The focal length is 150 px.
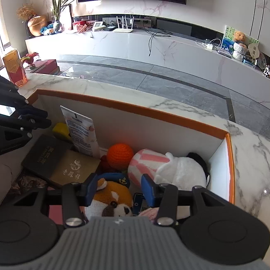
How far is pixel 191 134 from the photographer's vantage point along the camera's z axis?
0.191m

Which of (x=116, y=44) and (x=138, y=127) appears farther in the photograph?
(x=116, y=44)

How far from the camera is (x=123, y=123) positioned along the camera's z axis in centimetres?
21.5

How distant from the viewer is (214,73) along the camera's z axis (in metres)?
1.295

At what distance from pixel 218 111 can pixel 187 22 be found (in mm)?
1002

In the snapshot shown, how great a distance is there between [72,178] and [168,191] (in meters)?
0.155

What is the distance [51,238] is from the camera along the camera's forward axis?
0.125 feet

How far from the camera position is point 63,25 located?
5.005 ft

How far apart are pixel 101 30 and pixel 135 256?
6.141 ft

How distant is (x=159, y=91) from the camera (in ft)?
3.852

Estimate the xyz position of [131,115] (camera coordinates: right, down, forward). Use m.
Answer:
(-0.004, -0.025, 0.199)

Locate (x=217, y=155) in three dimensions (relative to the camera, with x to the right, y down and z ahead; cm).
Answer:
(11.1, 2.7, 18.5)

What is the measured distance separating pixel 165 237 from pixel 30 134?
0.178 meters

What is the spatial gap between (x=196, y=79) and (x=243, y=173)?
1294 mm

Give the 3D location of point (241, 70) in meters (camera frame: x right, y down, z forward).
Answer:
(1.036, -0.615, 1.136)

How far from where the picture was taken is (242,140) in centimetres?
32.6

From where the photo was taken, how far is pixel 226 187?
0.450 ft

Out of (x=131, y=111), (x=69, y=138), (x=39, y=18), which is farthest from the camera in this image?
(x=39, y=18)

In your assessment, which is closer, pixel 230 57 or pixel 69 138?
pixel 69 138

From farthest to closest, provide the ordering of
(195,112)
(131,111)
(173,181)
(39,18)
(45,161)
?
(39,18) → (195,112) → (45,161) → (131,111) → (173,181)

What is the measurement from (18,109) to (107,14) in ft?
6.095

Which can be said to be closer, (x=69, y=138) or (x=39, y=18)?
(x=69, y=138)

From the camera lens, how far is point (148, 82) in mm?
1249
